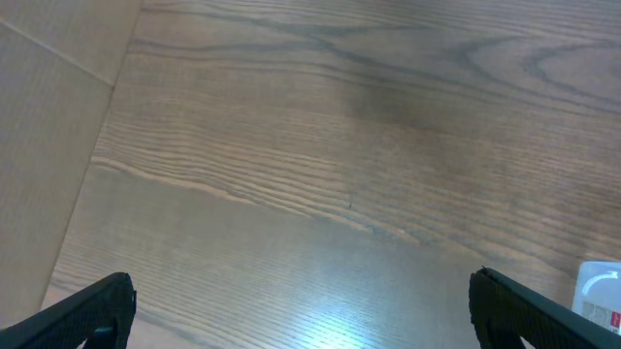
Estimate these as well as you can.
[request] Give me the depth of point (298, 201). A rough figure will do. Spell it out.
[reply] Seventeen inches.
[request] Give me the depth of point (446, 216). A rough figure will do. Spell it out.
[reply] Fifteen inches.
[request] Give me the depth of point (451, 197). A rough figure will do. Spell it out.
[reply] Fifteen inches.
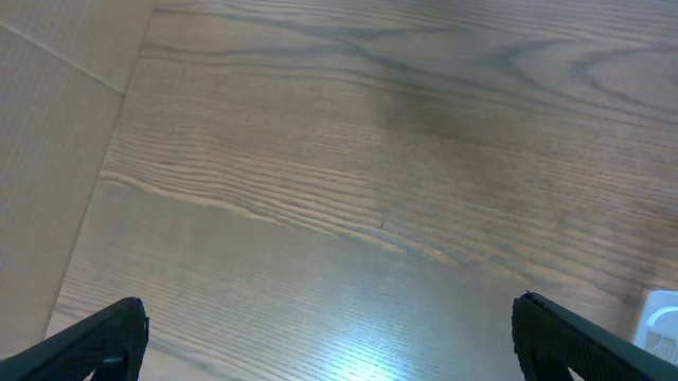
[request] Give me the depth of point (578, 274). A rough figure will do. Spell it out.
[reply] Fourteen inches.
[request] Give me the depth of point (636, 92). A rough figure will do. Spell it out.
[reply] Fifteen inches.
[request] Give me the depth of point (655, 187). A rough figure will do. Spell it out.
[reply] Fourteen inches.
